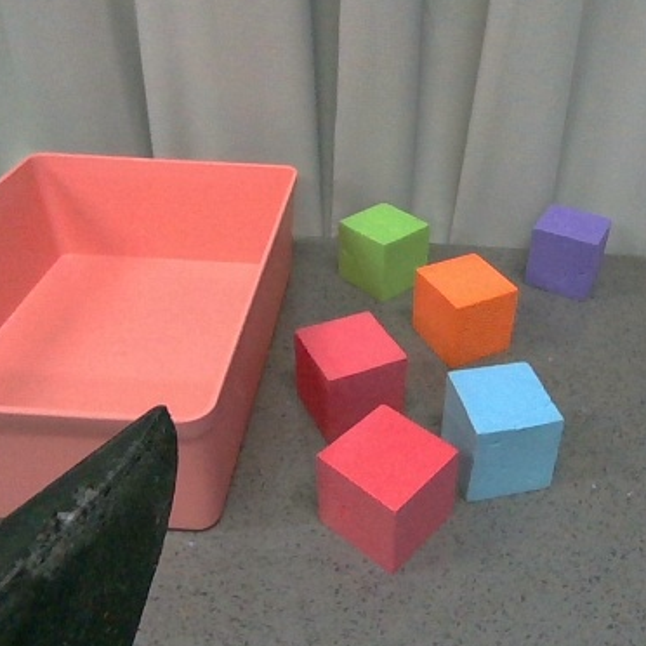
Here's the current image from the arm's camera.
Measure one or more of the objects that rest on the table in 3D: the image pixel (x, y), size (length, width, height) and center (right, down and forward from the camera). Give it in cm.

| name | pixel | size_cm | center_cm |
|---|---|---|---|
| pink cube | [388, 483] | [6.2, 5.9, 6.0] | [3.8, 10.3, 41.3] |

